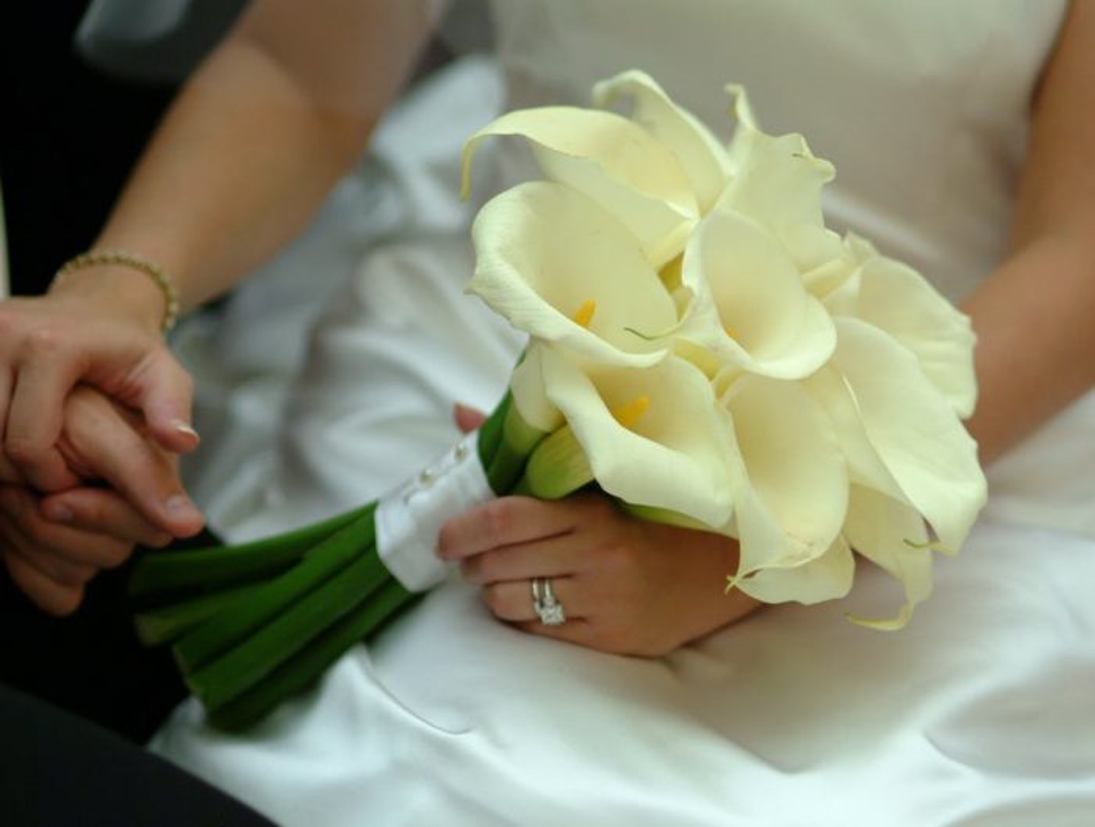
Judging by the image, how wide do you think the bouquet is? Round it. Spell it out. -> twenty-four centimetres
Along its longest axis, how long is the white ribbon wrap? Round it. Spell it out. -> eight centimetres
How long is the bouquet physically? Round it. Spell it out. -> thirty-seven centimetres
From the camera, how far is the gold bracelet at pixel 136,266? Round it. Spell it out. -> one hundred eighteen centimetres
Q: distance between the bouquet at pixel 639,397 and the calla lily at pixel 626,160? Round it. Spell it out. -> twelve centimetres
